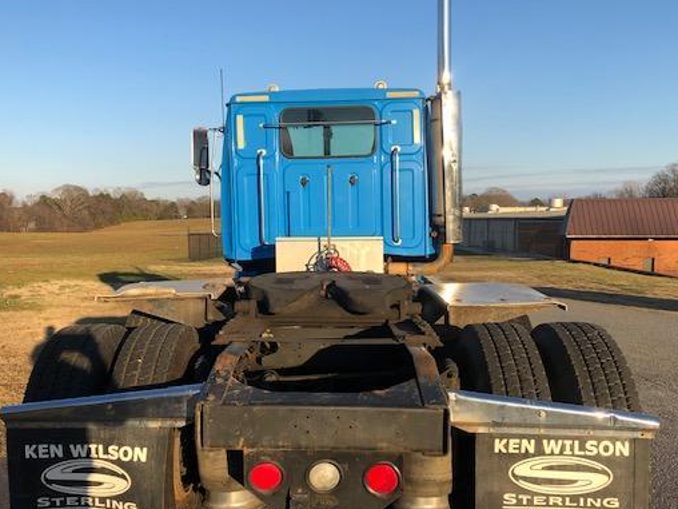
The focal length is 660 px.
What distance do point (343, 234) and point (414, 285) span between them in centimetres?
100

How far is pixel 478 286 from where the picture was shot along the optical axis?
481 cm

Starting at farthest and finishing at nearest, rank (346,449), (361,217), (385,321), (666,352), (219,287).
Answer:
(666,352)
(361,217)
(219,287)
(385,321)
(346,449)

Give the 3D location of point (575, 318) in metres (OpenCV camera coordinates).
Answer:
(4.33, 1.17, 12.10)

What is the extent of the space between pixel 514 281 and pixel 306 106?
17.3m

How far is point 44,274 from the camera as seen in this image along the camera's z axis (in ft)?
70.7

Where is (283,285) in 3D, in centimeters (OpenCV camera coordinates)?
(-34, 19, 398)

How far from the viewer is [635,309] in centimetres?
1406

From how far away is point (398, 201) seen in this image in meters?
5.61

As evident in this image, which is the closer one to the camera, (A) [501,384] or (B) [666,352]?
(A) [501,384]

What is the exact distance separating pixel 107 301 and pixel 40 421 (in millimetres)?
1888

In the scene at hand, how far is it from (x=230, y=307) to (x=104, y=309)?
9870mm

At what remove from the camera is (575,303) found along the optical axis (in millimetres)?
14791

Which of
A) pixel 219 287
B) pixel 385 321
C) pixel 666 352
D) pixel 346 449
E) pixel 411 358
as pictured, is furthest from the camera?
pixel 666 352

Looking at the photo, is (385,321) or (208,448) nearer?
(208,448)

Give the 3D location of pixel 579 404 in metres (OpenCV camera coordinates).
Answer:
(1.16, 0.72, 3.16)

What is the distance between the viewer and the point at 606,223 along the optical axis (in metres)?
37.1

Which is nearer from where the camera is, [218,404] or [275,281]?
[218,404]

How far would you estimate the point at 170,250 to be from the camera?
41800 mm

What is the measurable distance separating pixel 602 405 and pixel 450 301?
45.5 inches

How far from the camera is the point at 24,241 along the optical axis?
53.5 metres

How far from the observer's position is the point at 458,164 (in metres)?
5.27

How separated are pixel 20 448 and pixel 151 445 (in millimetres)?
556
